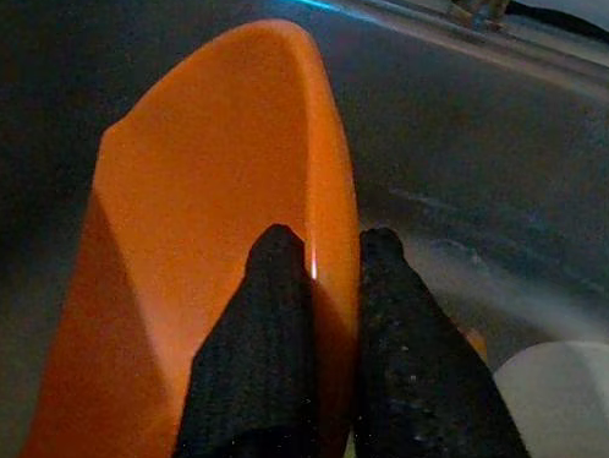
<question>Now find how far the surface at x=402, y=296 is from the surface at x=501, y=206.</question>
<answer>30.7cm</answer>
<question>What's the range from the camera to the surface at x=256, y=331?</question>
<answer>6.5cm</answer>
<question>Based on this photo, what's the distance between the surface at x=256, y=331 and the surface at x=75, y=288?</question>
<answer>18.5cm</answer>
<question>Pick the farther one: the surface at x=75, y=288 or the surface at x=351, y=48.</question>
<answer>the surface at x=351, y=48</answer>
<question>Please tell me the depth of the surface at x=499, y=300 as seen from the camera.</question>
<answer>37.0cm</answer>
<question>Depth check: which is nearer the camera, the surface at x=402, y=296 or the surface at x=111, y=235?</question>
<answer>the surface at x=402, y=296</answer>
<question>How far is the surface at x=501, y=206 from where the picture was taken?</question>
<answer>35.1cm</answer>
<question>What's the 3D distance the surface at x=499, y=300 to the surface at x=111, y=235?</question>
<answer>28.4cm</answer>
